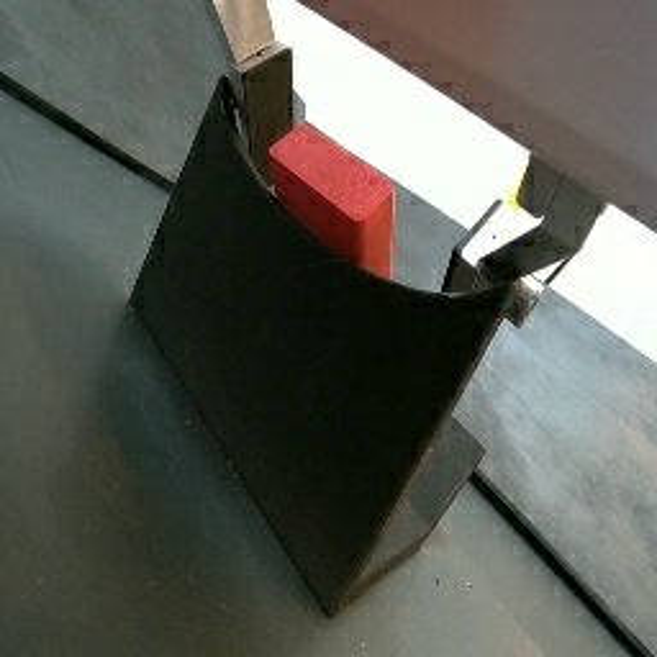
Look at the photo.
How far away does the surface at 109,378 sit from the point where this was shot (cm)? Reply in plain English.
The camera sees the surface at 109,378 at a depth of 11.4 cm.
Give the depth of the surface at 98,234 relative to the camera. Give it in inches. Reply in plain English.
The surface at 98,234 lies at roughly 7.5 in from the camera.
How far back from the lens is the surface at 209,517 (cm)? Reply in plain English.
The range from the camera to the surface at 209,517 is 9.9 cm.
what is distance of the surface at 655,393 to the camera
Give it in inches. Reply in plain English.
The distance between the lens and the surface at 655,393 is 13.2 in.
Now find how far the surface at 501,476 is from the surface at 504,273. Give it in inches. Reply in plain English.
From the surface at 504,273 to the surface at 501,476 it is 9.1 in.
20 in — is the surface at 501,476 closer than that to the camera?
yes
